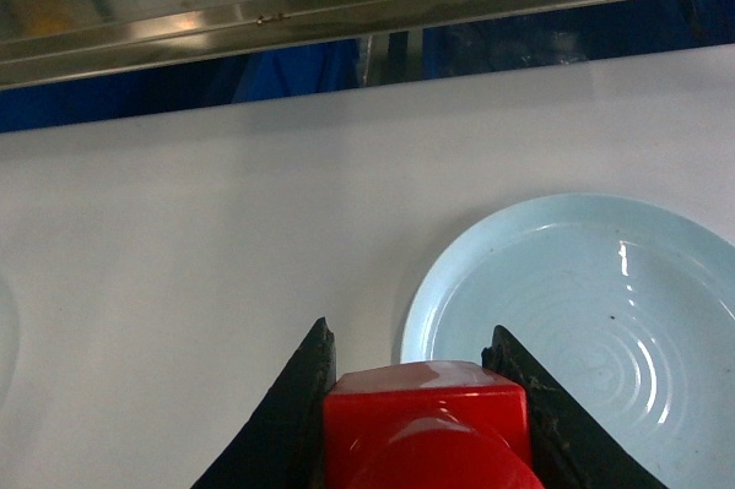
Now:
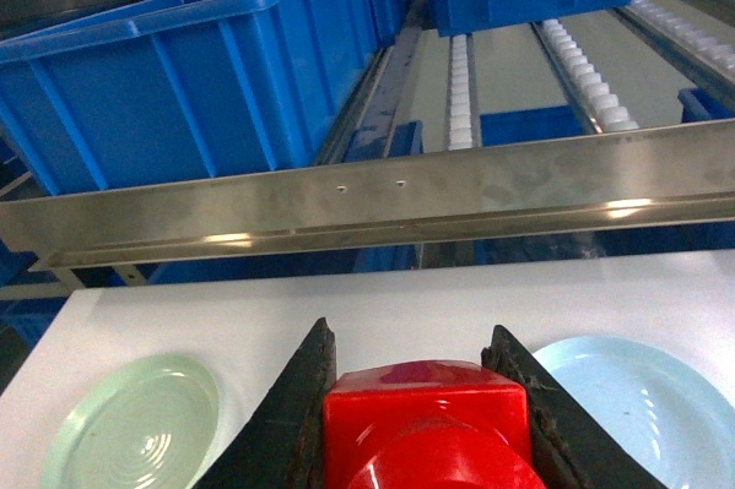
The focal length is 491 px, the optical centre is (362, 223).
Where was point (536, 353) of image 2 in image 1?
[479, 226]
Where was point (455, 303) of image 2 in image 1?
[365, 146]
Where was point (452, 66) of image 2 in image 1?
out of view
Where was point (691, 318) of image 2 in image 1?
[726, 155]
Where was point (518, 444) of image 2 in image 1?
on the gripper
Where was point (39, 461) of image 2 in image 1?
out of view
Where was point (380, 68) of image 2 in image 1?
out of view
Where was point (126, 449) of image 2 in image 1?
out of view
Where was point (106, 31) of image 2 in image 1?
out of view
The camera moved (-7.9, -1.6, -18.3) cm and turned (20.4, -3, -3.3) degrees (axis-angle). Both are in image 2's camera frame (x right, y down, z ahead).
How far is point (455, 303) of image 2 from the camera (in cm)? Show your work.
Same point in image 1: (365, 146)
Lens distortion: small
With the camera's turn undone = (365, 146) rotated by (-20.4, 3, 3.3) degrees = (390, 324)
Disparity in x = 390 - 455 = -65 px
Pixels from centre = 390 - 362 = 28 px
Depth = (focal length · move right - pixels from centre · move ahead) / disparity = (491 · (-7.9) - 28 · (-18.3)) / (-65) = (-3878.9 - (-512.4)) / (-65) = -3366.5 / (-65) = 51.8 cm
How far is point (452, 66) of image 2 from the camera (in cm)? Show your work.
Same point in image 1: out of view, so can't triangulate
Estimated depth ≈ 73.1 cm
